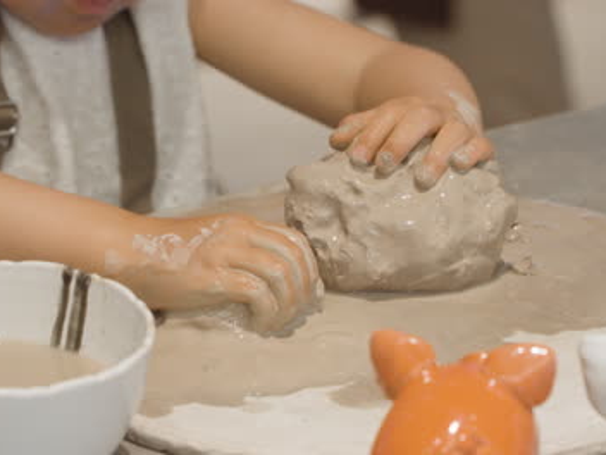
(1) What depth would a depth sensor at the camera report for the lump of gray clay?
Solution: About 39.9 inches
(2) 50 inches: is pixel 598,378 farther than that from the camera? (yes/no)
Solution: No
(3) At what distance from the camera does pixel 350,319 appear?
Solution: About 39.6 inches
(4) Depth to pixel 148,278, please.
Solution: About 38.5 inches
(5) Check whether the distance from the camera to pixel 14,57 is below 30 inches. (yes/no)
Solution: No
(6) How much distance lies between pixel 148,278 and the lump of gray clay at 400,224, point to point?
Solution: About 5.5 inches
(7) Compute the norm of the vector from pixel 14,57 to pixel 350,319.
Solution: About 13.3 inches
